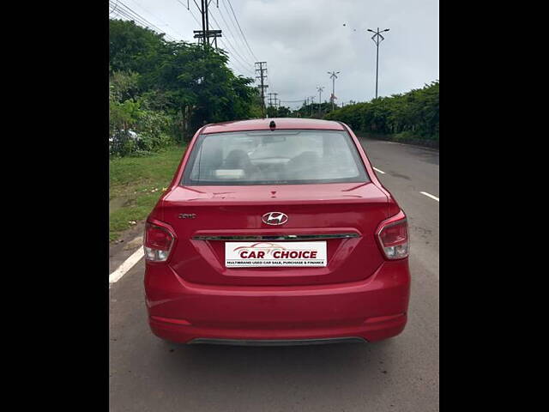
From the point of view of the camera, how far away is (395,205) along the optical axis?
233 cm

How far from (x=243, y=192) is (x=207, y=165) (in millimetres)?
560

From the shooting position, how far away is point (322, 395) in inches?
92.7

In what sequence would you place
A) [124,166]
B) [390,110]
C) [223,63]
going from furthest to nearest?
[390,110], [223,63], [124,166]

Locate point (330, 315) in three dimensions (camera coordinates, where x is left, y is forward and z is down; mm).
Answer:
(-294, 2178, 572)

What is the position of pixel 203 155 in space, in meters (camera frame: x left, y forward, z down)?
(0.49, 2.89, -0.35)

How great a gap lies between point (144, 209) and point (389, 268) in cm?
574

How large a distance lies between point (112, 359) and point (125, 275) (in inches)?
61.8

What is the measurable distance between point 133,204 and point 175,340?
19.6 ft

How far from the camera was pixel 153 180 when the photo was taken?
10.3 metres

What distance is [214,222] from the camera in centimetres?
221

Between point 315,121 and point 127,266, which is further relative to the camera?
point 127,266

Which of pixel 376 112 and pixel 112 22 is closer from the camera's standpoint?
pixel 376 112

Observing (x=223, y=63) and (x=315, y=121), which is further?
(x=223, y=63)

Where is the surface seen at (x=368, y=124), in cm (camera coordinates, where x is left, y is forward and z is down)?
(-931, 4125, -803)

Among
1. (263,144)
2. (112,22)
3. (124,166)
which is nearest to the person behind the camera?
(263,144)

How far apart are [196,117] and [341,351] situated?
77.8 ft

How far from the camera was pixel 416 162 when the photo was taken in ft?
50.4

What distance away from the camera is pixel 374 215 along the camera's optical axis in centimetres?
223

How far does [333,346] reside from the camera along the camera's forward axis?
2867 mm

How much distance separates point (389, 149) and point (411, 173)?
10.5 meters

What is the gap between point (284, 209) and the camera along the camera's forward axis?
2.20m

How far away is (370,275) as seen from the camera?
2232 millimetres
